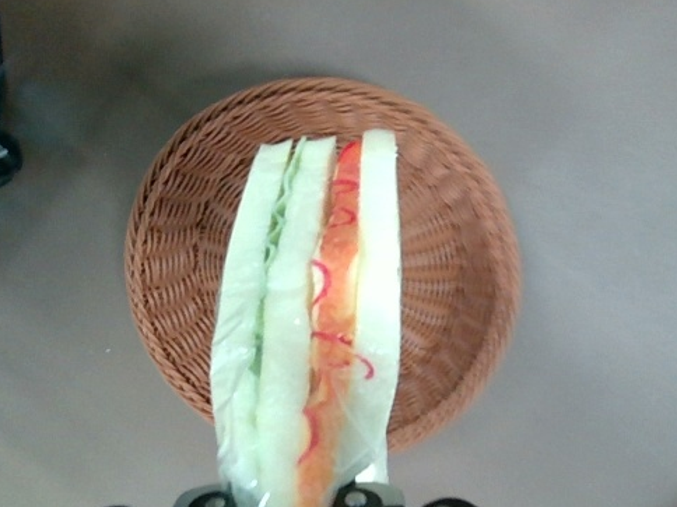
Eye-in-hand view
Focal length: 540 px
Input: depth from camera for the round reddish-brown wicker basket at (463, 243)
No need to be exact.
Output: About 42 cm
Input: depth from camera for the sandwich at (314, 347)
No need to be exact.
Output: About 14 cm
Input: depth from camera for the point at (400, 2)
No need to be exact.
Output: About 41 cm
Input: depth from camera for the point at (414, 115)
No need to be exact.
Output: About 37 cm
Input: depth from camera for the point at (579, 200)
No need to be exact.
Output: About 42 cm
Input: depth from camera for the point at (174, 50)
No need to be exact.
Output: About 44 cm
